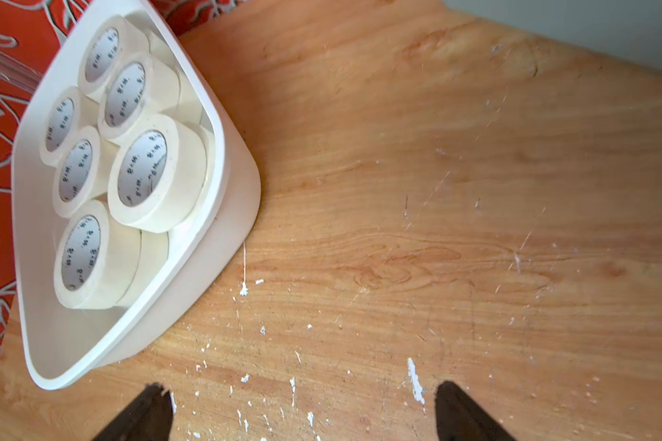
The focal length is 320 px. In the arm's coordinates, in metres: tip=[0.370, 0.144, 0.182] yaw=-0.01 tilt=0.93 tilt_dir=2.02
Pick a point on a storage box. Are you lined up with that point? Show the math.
Storage box: pixel (239, 191)
Going straight down, the gripper lands at: (417, 366)
Gap right in the image ≈ -0.126 m
Gap up in the image ≈ 0.133 m
Image right, in the arm's axes = (cos(yaw), sin(yaw)) = (cos(-0.01), sin(-0.01)) = (1.000, -0.010)
Image up, in the arm's axes = (-sin(yaw), cos(yaw)) = (0.010, 1.000)
Move = gap right · image right + gap up · image up = -0.126 · (1.000, -0.010) + 0.133 · (0.010, 1.000) = (-0.125, 0.134) m
New position = tip + move = (0.370, 0.144) + (-0.125, 0.134) = (0.245, 0.278) m
Distance to move = √((-0.125)² + 0.134²) = 0.183 m
Lined up (within 0.02 m)? 0.183 ≥ 0.02, so no
